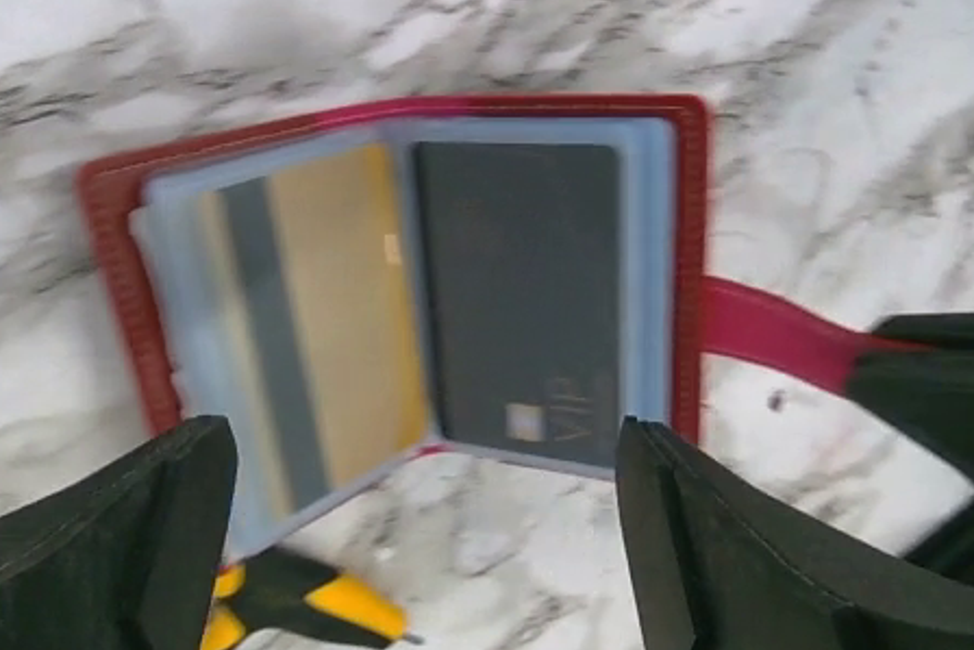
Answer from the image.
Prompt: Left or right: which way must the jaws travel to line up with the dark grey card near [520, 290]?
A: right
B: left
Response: A

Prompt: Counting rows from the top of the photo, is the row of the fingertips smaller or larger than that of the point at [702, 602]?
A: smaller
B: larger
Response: A

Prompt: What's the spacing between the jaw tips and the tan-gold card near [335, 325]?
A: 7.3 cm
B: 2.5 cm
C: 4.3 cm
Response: A

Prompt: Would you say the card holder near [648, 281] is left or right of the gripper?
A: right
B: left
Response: A

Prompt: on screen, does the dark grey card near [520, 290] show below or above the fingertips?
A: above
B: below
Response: A

